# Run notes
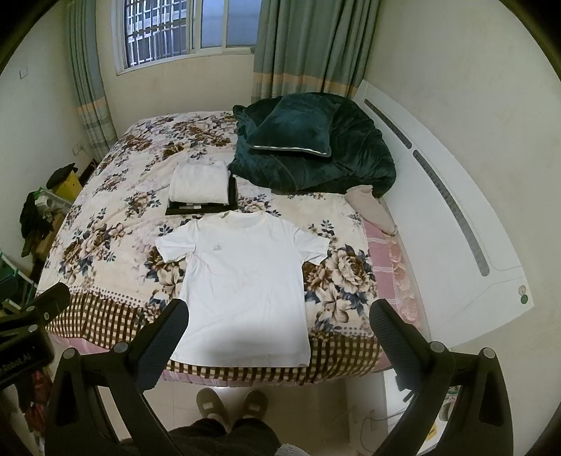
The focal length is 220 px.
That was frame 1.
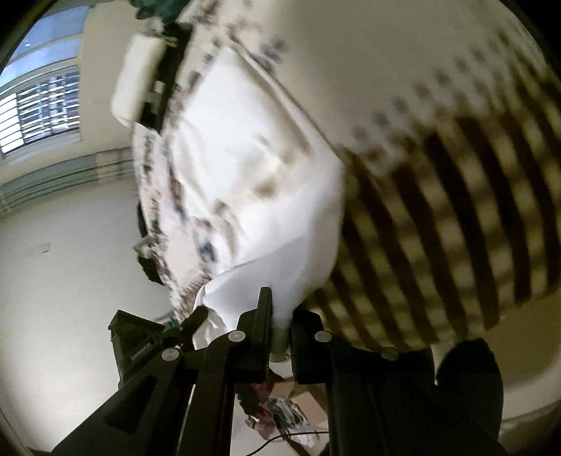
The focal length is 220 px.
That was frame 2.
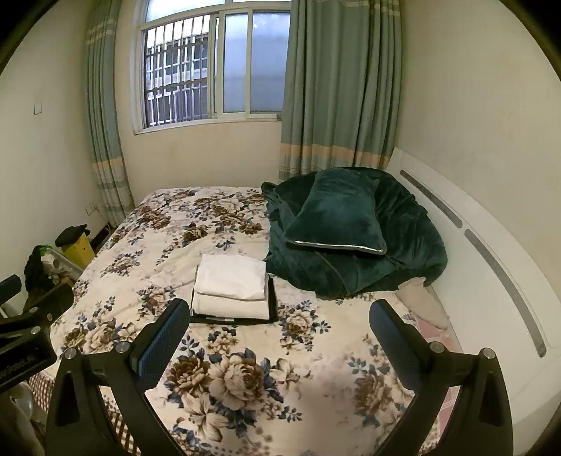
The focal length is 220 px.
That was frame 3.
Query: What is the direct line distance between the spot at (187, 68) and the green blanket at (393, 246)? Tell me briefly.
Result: Around 69.6 inches.
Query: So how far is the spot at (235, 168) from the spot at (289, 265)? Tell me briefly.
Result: That's roughly 38.8 inches.
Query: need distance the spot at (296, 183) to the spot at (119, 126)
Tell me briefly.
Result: It comes to 58.6 inches.
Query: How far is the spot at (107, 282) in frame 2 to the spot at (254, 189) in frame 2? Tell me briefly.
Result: About 85.6 inches apart.
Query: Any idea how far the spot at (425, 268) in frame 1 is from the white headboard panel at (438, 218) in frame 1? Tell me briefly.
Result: Looks like 7.6 inches.
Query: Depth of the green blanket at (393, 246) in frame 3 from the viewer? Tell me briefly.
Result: Maybe 26.6 inches.
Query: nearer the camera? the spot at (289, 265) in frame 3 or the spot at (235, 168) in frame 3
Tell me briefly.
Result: The spot at (289, 265) in frame 3, it seems.
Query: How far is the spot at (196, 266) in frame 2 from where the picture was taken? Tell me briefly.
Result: Somewhere near 18.8 inches.
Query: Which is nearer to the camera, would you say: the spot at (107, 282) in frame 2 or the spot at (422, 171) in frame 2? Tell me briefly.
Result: The spot at (422, 171) in frame 2, it seems.
